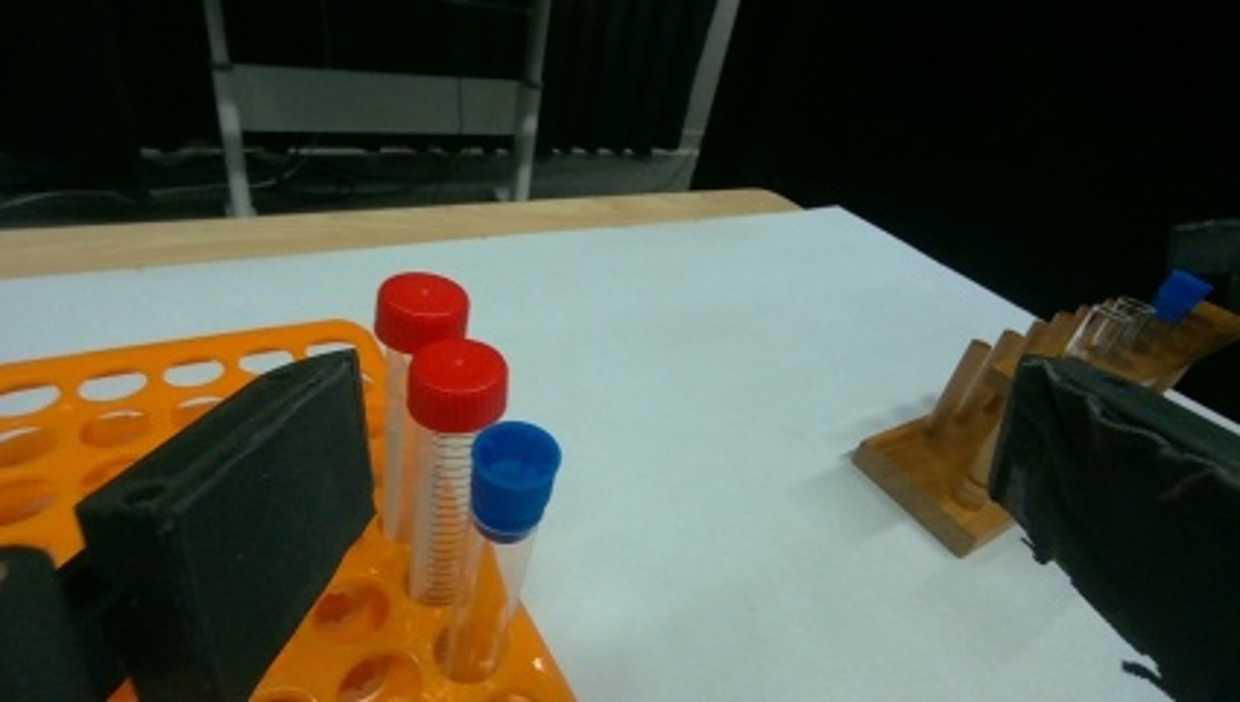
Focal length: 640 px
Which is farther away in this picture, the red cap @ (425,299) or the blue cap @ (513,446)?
The red cap
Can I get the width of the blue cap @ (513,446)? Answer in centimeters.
1.4 centimeters
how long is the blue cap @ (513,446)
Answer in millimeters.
22 millimeters
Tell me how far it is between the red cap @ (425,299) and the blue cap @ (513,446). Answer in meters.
0.046 meters
